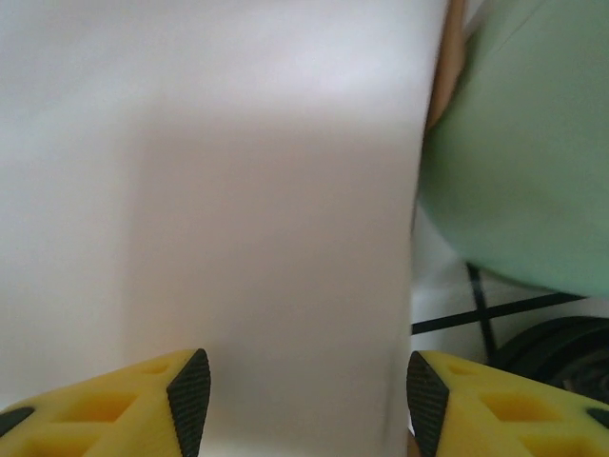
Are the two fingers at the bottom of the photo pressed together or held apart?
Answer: Held apart
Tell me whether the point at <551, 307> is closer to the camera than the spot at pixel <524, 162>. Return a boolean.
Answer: False
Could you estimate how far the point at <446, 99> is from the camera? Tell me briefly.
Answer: Maybe 0.09 m.
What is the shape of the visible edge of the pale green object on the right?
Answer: The visible edge of the pale green object is curved and rounded.
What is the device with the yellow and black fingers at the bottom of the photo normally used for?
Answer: It is normally used for grasping and moving objects.
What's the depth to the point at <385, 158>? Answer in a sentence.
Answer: The camera is 0.10 m from the point at <385, 158>.
